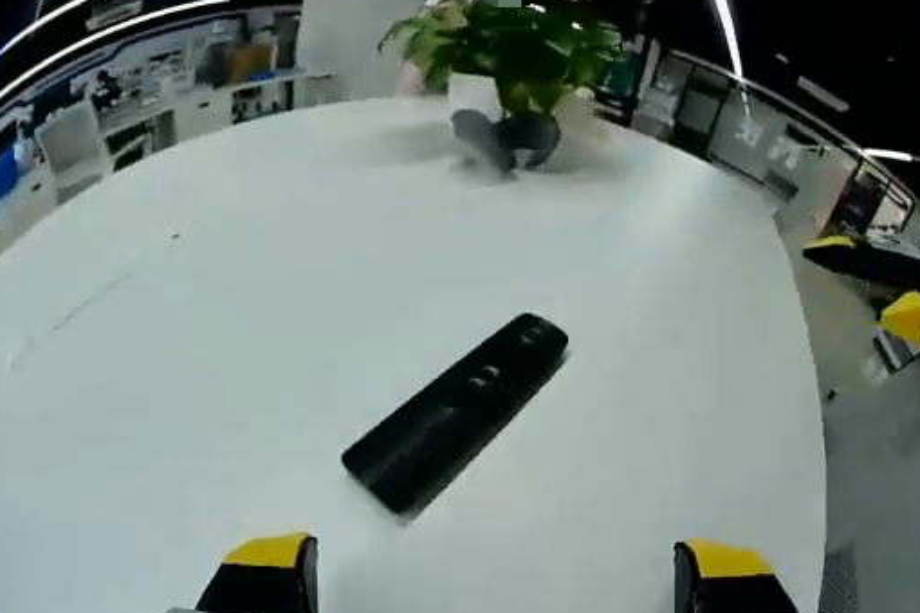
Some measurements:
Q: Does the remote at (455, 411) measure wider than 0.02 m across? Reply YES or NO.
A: YES
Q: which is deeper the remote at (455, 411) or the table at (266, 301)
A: the table
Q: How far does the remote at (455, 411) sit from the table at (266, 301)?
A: about 16.2 cm
